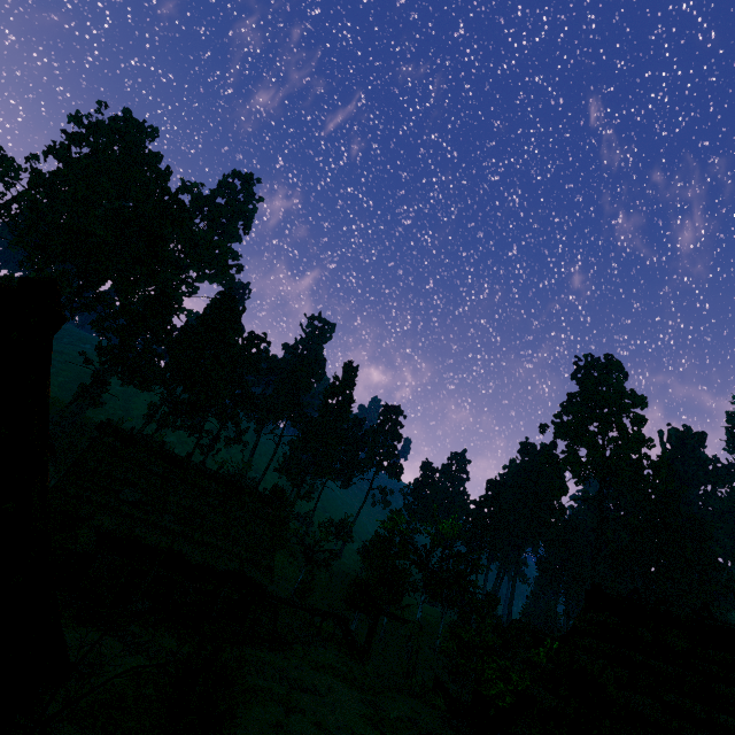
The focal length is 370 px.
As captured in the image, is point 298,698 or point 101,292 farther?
point 101,292

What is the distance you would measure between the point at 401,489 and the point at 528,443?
2864cm

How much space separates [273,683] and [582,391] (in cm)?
6522

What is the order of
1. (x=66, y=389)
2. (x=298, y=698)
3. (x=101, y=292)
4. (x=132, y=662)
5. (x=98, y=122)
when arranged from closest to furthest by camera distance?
(x=132, y=662) < (x=298, y=698) < (x=101, y=292) < (x=98, y=122) < (x=66, y=389)

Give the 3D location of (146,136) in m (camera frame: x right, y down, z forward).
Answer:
(-35.68, -37.35, 59.31)

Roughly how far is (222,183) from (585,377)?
80344 millimetres

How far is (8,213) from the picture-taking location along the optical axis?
151ft

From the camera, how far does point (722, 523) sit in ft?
249

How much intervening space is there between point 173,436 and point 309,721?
241ft

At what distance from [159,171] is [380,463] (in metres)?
62.0

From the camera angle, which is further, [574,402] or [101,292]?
[574,402]

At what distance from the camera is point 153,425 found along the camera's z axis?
77.7 m

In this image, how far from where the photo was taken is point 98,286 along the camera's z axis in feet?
143

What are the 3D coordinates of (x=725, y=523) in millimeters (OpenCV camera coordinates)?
(73251, 31864, 75250)

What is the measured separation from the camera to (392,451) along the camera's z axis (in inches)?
2793

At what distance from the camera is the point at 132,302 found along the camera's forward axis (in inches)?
1908

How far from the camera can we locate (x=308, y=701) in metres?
16.4

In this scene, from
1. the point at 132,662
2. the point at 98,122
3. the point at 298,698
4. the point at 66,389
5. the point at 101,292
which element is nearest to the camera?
the point at 132,662

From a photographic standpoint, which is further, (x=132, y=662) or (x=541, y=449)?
(x=541, y=449)

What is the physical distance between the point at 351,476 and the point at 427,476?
15.6 meters

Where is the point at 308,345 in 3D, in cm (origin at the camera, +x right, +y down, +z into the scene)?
(-1268, -480, 7881)

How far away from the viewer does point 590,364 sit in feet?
231

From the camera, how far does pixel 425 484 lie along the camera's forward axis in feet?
235
